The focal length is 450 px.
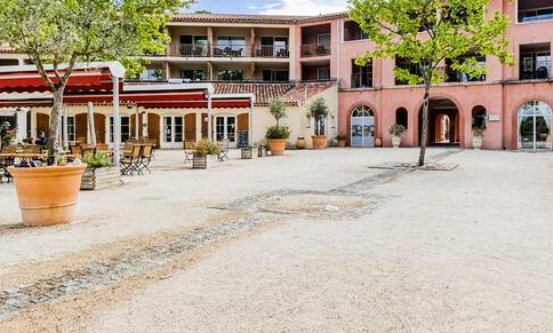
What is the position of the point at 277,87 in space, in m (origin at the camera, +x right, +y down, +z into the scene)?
(0.07, -5.32, 30.11)

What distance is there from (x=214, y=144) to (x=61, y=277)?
12.0 meters

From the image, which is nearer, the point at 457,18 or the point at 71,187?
the point at 71,187

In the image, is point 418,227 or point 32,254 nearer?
point 32,254

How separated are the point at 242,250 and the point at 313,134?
75.0 ft

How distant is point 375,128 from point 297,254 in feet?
80.4

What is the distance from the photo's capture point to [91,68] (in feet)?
34.8

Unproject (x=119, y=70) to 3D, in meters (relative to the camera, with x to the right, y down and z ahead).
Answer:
(-3.58, -2.22, 10.47)

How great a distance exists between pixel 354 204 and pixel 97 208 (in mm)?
4209

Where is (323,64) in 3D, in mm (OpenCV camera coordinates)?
(3388, -7255, 31635)

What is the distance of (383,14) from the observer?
46.4 ft

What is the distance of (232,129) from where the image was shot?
27982 millimetres

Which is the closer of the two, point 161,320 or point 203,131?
point 161,320

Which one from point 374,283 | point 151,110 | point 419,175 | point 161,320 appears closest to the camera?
point 161,320

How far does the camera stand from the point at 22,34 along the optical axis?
8.63m

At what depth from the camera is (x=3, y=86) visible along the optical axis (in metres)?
11.7

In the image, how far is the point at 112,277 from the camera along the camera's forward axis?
13.6 ft

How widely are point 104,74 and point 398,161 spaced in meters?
10.1

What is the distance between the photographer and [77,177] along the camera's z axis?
6483 mm

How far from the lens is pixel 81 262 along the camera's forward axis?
4.57 m

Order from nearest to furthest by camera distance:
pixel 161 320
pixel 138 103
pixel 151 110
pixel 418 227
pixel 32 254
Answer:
pixel 161 320 → pixel 32 254 → pixel 418 227 → pixel 138 103 → pixel 151 110

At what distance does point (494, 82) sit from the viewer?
966 inches

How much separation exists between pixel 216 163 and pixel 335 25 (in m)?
16.8
